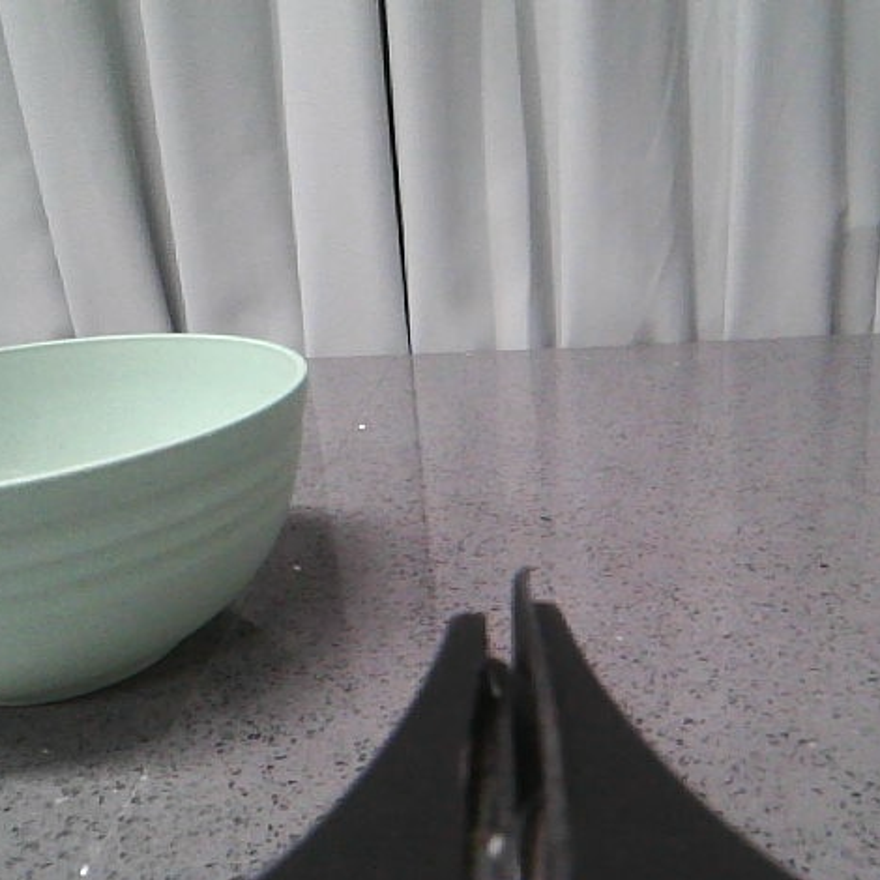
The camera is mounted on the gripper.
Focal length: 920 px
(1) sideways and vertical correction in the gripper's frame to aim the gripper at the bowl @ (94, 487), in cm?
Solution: Left by 11.2cm / down by 3.3cm.
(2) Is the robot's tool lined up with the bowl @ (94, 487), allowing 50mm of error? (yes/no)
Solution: No.
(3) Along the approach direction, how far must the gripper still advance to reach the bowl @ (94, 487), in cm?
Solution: 13.2cm.
